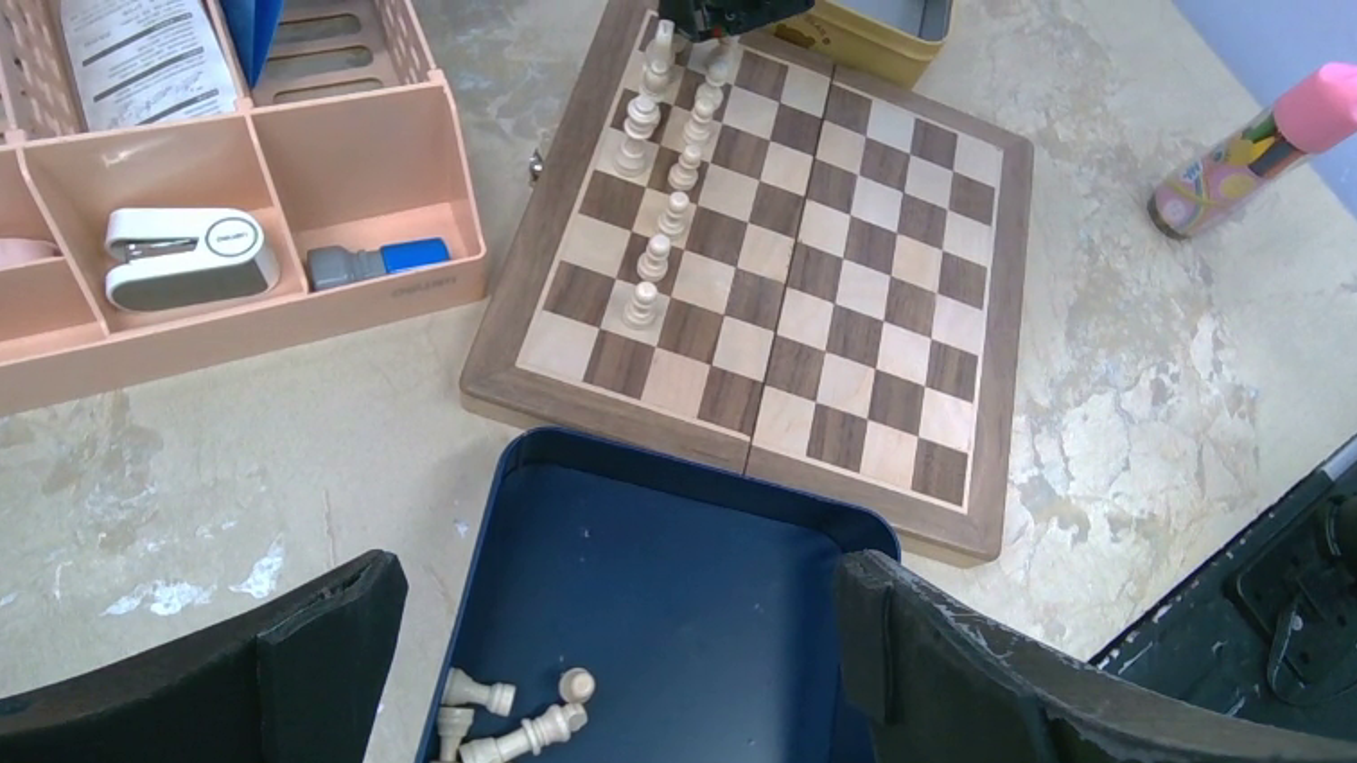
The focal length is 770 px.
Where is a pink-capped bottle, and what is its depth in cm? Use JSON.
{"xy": [1325, 108], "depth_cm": 43.3}
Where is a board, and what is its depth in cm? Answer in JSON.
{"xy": [817, 376], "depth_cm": 40.6}
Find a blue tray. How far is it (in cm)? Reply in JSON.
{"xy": [654, 561], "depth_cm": 37.8}
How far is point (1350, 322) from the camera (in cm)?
55.3
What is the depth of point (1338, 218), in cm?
58.7
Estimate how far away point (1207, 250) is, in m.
0.543
